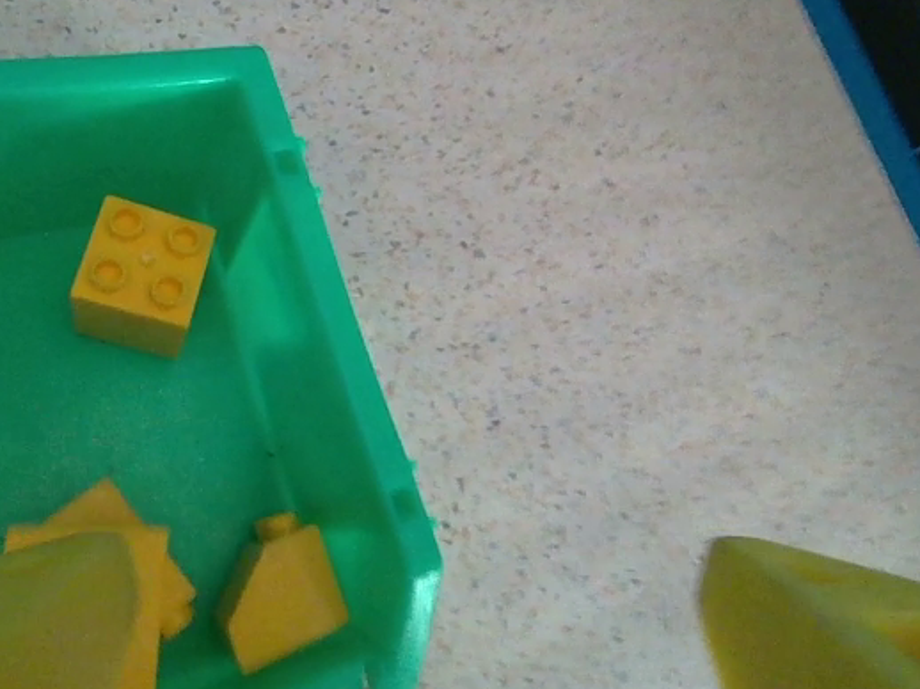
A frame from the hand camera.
### sideways move needed to align with the orange lego at pixel (134,292)? No need to be exact. Tell me briefly.
Around 77 mm to the left.

### Find the depth of the orange lego at pixel (134,292). No need to be exact. Tell me briefly.
The camera is 188 mm from the orange lego at pixel (134,292).

